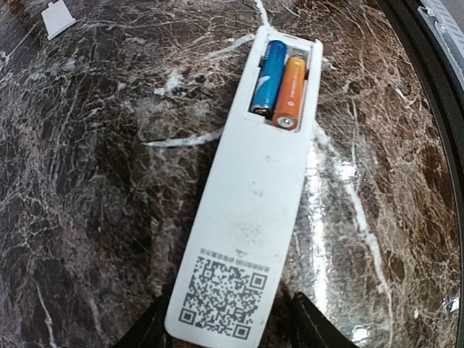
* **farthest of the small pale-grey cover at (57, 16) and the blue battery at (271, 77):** The small pale-grey cover.
